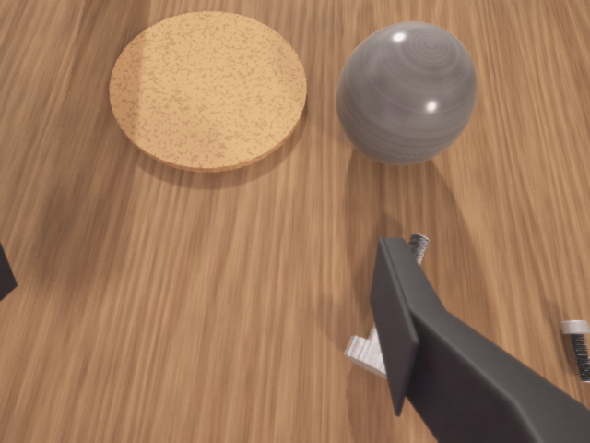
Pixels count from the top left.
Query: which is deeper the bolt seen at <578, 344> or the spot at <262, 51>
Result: The spot at <262, 51>
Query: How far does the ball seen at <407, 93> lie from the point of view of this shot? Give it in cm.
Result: 13.2cm
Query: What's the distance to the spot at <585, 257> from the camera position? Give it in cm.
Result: 16.9cm
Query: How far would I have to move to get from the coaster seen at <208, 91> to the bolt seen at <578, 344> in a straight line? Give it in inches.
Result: 7.6in
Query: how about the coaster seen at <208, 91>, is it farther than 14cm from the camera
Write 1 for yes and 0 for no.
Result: 1
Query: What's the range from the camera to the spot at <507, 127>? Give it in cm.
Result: 19.2cm
